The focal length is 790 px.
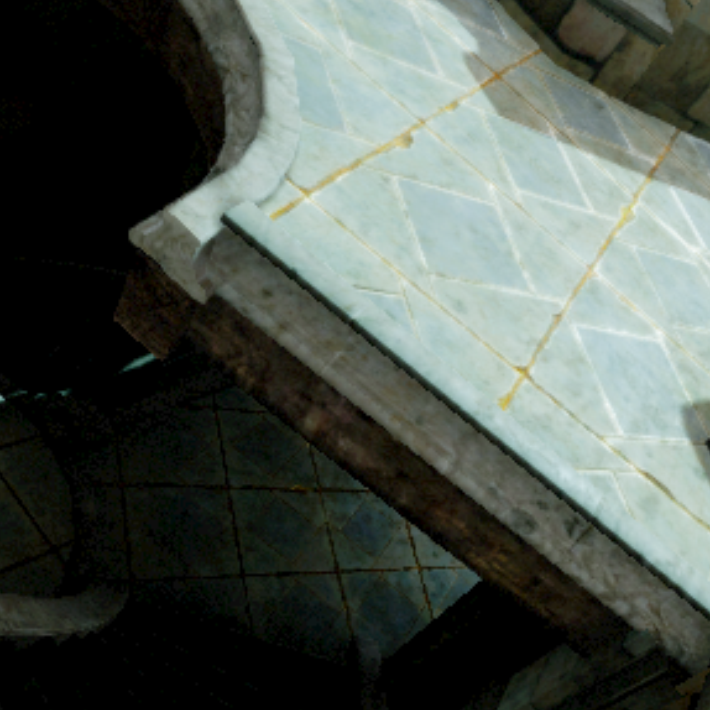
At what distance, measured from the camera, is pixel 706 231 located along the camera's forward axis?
18.6ft

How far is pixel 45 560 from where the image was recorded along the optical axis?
680 cm

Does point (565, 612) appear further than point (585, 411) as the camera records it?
No

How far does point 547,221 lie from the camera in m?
4.59

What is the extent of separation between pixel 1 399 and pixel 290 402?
16.3 ft

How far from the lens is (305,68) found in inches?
172

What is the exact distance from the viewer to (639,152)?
19.6 ft

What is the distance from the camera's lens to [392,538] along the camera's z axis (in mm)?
8317

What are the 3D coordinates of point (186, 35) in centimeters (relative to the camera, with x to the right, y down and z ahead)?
(-81, -163, 469)

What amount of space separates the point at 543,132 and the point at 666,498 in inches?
111

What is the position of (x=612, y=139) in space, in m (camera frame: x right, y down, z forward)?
(1.93, -1.58, 5.85)

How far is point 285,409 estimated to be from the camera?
351cm

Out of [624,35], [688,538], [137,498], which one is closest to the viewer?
[688,538]

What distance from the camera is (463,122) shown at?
15.9 feet

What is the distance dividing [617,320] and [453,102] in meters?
1.68

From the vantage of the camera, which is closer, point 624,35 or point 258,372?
point 258,372

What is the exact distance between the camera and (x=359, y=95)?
4468 millimetres

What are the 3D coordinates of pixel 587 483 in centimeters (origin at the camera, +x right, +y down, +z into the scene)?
(97, 53, 314)

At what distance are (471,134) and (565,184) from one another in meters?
0.69

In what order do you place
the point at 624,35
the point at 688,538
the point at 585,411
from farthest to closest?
1. the point at 624,35
2. the point at 585,411
3. the point at 688,538

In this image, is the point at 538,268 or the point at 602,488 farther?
the point at 538,268

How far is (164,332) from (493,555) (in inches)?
64.7

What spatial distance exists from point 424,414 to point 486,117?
257 cm
